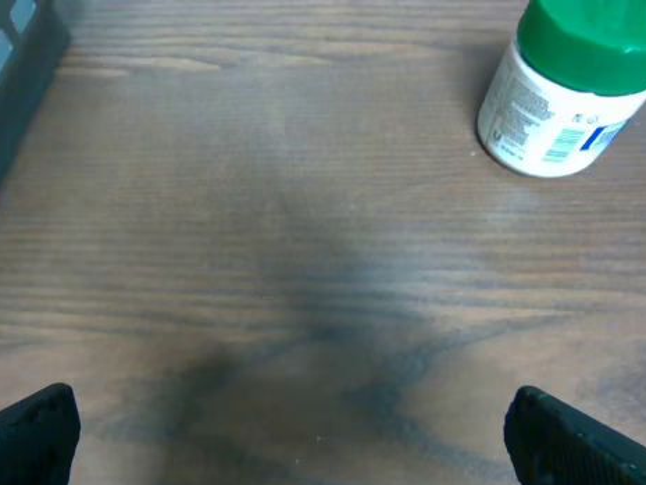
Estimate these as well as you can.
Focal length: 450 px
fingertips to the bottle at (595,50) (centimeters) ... 18.7
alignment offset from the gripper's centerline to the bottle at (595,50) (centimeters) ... right: 12.3, up: 6.6
